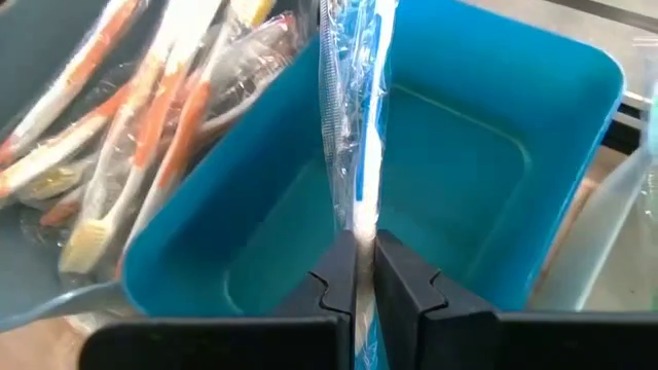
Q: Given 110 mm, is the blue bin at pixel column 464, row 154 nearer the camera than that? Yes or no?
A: no
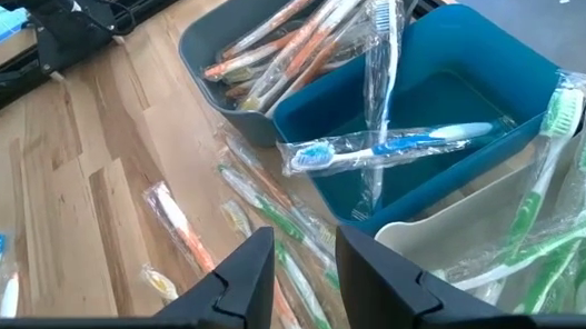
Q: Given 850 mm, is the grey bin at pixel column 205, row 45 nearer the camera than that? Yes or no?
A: yes
